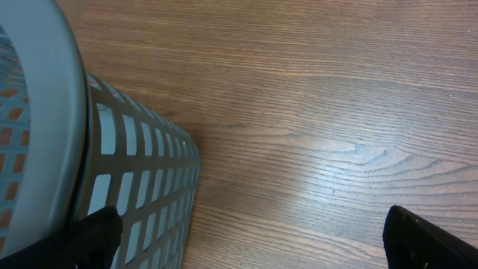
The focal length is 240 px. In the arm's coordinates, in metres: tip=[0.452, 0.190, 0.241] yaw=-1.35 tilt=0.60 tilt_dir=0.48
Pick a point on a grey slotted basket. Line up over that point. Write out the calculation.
Grey slotted basket: pixel (45, 149)
Going straight down, the gripper lands at: (268, 180)
Gap right in the image ~ -0.054 m
Gap up in the image ~ 0.025 m
Image right, in the arm's axes = (cos(yaw), sin(yaw)) = (cos(-1.35), sin(-1.35)) = (0.219, -0.976)
Image up, in the arm's axes = (-sin(yaw), cos(yaw)) = (0.976, 0.219)
Move = gap right * image right + gap up * image up = -0.054 * (0.219, -0.976) + 0.025 * (0.976, 0.219) = (0.013, 0.058) m
Target = tip + move = (0.452, 0.190) + (0.013, 0.058) = (0.465, 0.248) m
Length of the move = sqrt(0.013**2 + 0.058**2) = 0.059 m
Lined up to begin with (within 0.02 m)? 0.059 >= 0.02, so no
